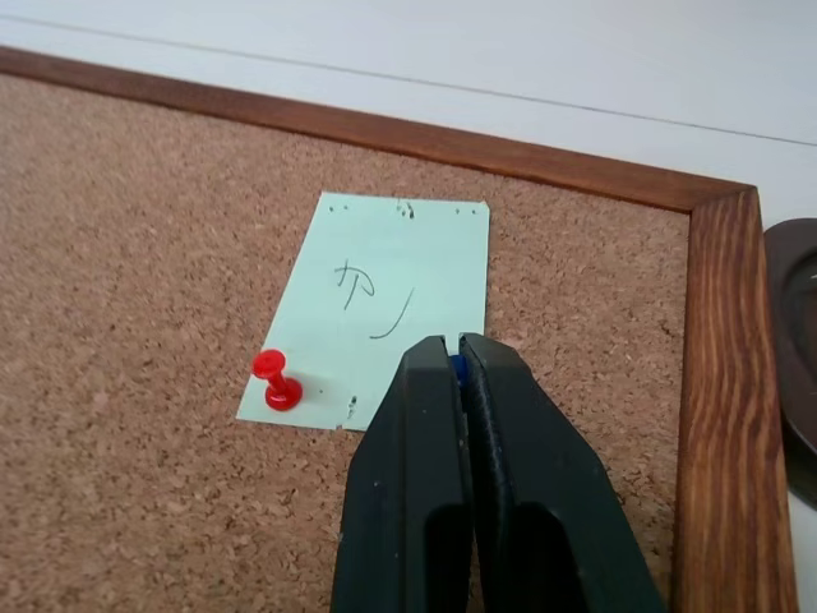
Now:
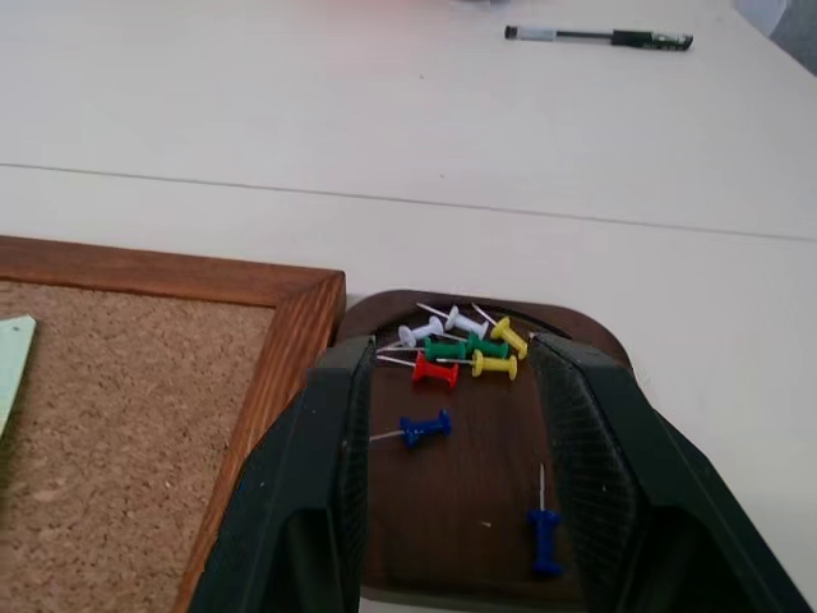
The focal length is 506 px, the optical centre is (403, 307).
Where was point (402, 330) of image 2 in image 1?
out of view
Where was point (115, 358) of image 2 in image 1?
[536, 236]
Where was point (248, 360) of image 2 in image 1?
[674, 258]
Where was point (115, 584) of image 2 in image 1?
[606, 435]
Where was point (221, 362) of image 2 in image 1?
[645, 255]
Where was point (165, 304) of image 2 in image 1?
[569, 195]
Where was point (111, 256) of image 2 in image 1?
[506, 145]
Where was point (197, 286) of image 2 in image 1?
[601, 182]
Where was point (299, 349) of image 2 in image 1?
[733, 253]
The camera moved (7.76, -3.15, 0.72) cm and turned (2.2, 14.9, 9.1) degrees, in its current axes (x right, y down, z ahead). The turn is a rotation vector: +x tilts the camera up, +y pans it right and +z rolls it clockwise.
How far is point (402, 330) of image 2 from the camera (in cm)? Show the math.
Match in image 1: out of view, so can't triangulate
Estimated depth ≈ 15.5 cm
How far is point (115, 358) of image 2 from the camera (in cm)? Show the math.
Match in image 1: (536, 236)
Lens distortion: small
With the camera's turn undone = (536, 236) rotated by (-2.2, -14.9, -9.1) degrees = (391, 248)
Disparity in x = 391 - 115 = 276 px
Pixels from centre = 391 - 403 = -12 px
Depth = (focal length · move right - pixels from centre · move ahead) / disparity = (506 · 7.76 - (-12) · 0.72) / 276 = (3926.56 - (-8.64)) / 276 = 3935.2 / 276 = 14.3 cm
